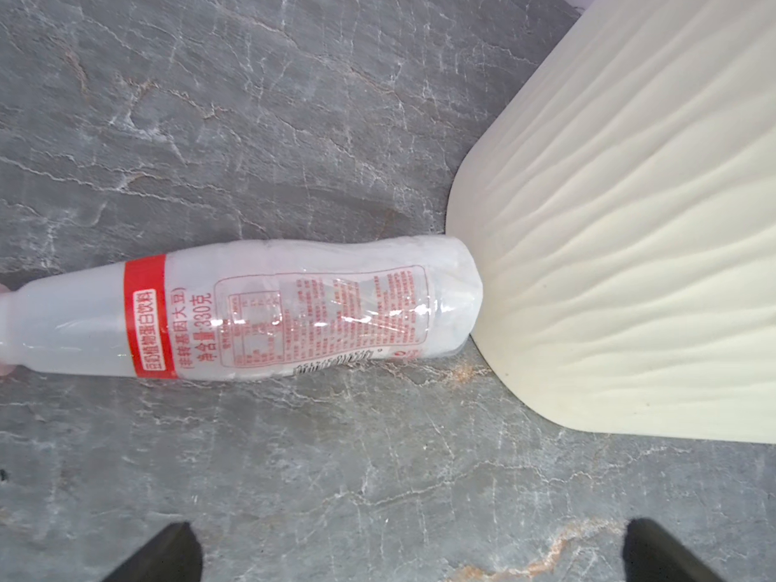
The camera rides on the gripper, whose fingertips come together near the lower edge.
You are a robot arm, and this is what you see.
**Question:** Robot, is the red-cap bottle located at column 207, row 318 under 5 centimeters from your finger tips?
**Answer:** nope

